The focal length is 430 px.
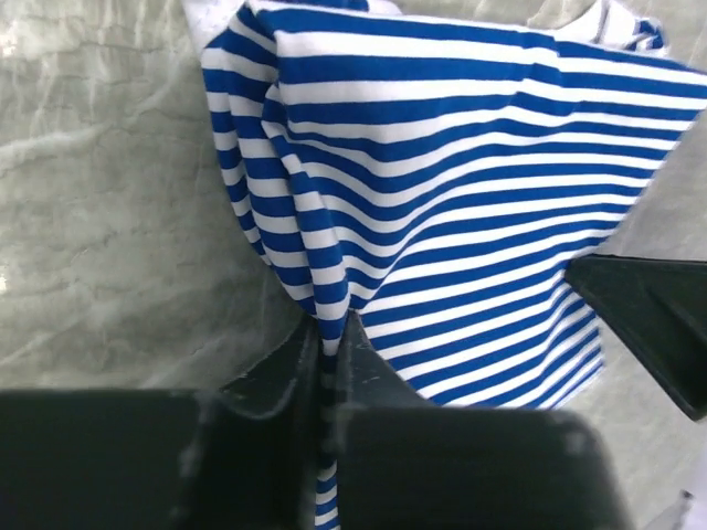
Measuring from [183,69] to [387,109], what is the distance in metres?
0.053

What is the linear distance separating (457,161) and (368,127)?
0.044 metres

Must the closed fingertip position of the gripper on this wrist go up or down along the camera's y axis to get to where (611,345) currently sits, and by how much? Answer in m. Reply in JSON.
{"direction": "down", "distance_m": 0.036}

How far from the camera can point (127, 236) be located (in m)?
0.113

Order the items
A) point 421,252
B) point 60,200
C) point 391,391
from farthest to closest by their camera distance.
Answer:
1. point 421,252
2. point 60,200
3. point 391,391

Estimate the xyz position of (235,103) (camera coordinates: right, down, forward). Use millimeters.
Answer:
(-29, -41, 108)

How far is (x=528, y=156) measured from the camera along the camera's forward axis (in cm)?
16.9

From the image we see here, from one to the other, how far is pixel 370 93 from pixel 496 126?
60mm

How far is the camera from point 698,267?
0.576 ft

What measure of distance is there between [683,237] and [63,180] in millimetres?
379

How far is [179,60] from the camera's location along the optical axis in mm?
108

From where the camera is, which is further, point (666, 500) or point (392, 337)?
point (666, 500)

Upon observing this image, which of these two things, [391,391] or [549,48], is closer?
[391,391]

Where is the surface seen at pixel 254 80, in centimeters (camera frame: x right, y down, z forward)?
(-2.4, -4.7, 10.8)

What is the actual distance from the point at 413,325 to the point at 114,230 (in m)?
0.109

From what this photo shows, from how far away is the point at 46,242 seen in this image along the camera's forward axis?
10.4 centimetres

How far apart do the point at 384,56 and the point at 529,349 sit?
16.1 centimetres

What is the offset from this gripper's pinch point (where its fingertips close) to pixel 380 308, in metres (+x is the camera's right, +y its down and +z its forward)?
(0.016, -0.003, 0.011)

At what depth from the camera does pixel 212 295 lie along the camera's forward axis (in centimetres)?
13.1

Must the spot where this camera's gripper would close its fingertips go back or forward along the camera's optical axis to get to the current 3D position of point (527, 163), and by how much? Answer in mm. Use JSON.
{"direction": "forward", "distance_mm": 22}

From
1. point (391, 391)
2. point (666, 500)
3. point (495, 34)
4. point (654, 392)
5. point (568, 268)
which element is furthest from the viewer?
point (666, 500)

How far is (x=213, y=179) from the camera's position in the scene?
0.121m

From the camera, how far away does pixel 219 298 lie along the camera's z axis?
0.434 feet

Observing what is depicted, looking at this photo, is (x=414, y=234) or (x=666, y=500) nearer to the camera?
(x=414, y=234)

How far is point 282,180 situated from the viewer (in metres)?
0.115

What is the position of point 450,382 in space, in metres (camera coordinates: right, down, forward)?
(0.043, 0.050, 0.190)

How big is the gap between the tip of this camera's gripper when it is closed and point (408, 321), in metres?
0.033
